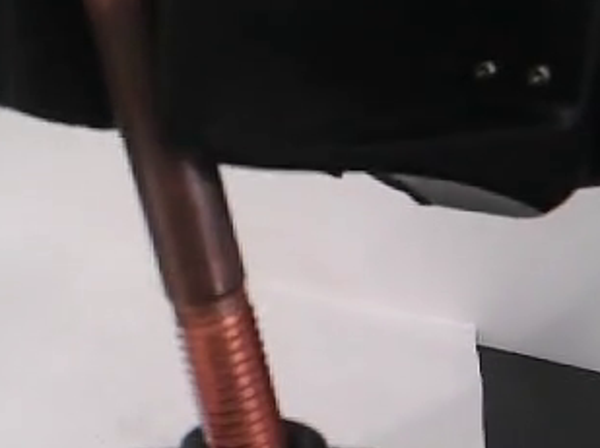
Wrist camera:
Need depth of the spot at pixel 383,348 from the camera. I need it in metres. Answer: 0.708 m
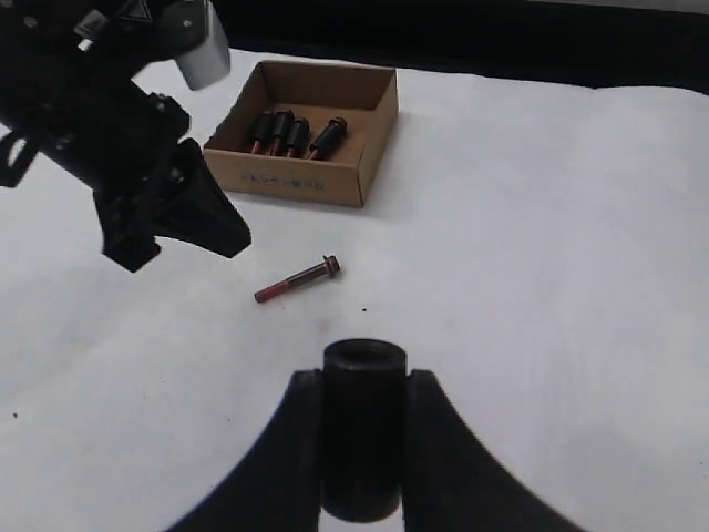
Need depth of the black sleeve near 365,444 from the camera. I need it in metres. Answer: 0.103 m
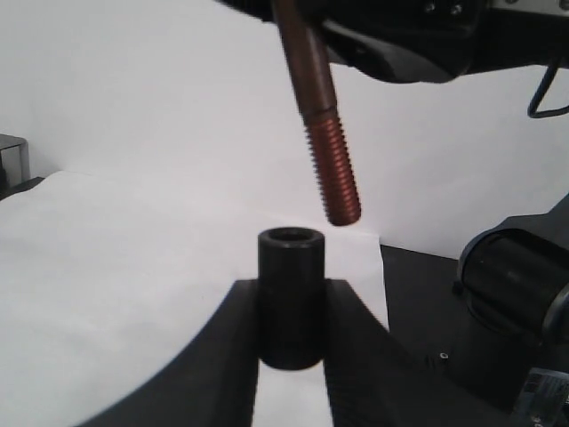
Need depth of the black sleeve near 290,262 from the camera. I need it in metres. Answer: 0.105 m
